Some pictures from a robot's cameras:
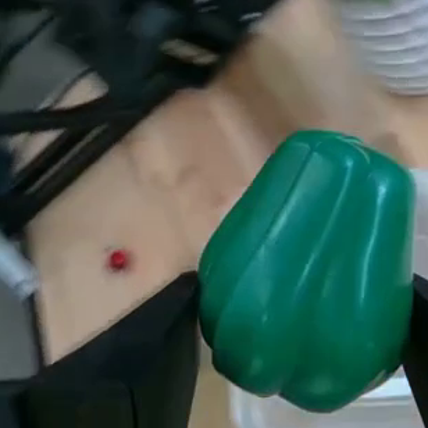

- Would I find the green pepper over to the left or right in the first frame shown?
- right
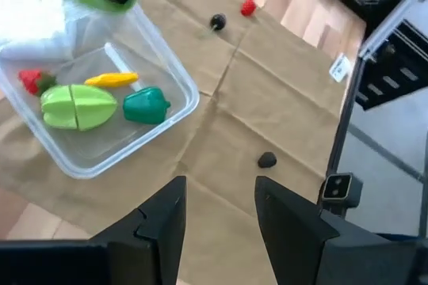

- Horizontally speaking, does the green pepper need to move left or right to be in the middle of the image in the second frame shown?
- right
